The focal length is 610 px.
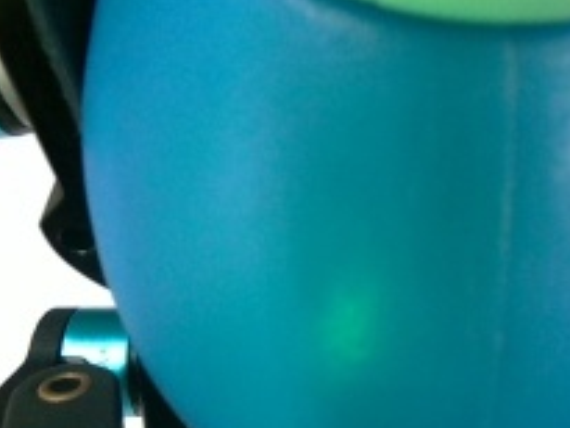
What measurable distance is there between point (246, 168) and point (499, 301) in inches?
0.86

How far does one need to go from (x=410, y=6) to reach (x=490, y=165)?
1.3 cm

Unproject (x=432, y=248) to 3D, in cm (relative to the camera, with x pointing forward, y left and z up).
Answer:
(4.5, -1.1, -0.3)

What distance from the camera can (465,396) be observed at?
0.05 m

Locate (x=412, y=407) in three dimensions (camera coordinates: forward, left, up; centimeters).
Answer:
(4.8, -1.0, -1.6)

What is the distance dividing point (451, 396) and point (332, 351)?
1.0 centimetres

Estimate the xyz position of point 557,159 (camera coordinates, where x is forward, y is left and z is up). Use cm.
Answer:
(4.3, -2.0, 0.4)

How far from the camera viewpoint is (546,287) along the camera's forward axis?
0.05 metres

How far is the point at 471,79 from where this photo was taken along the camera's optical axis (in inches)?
1.67

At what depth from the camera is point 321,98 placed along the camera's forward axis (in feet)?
0.14

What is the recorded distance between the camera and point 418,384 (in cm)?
4.7

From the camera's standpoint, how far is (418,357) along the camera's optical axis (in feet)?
0.15

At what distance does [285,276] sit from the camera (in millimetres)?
46

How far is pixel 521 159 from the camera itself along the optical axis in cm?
4.3

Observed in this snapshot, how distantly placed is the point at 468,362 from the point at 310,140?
21 mm

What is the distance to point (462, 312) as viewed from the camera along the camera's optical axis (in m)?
0.05
